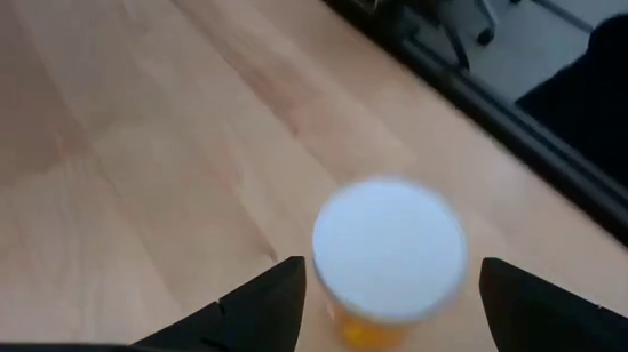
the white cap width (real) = 4.3 cm
